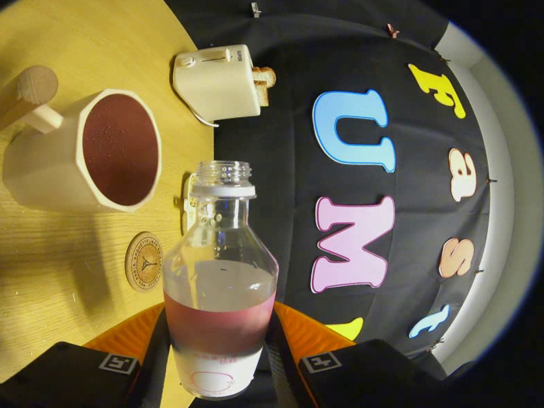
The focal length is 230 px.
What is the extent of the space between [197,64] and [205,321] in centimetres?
44.2

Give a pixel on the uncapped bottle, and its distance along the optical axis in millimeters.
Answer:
(220, 276), 91 millimeters

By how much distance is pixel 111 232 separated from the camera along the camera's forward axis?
0.584 ft

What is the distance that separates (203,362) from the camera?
0.091 metres

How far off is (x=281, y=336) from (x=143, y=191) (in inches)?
4.40

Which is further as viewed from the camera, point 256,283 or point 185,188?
point 185,188

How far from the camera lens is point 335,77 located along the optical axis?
0.692 meters

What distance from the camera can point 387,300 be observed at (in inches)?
28.49

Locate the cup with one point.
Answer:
[99,152]

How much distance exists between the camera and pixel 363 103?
693mm

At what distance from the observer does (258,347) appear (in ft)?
0.348

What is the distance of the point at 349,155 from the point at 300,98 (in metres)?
0.266

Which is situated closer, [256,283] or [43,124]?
[43,124]

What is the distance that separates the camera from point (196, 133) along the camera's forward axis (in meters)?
0.486

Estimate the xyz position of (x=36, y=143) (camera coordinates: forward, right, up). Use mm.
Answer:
(52, -95, 32)

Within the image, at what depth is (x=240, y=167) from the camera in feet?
0.327

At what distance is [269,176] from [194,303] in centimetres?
61.6

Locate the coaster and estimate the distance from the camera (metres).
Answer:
(144, 262), 0.221 metres

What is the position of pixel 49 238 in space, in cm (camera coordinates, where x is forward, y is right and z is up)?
(10.1, -15.6, -2.9)

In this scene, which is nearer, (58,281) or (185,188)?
(58,281)
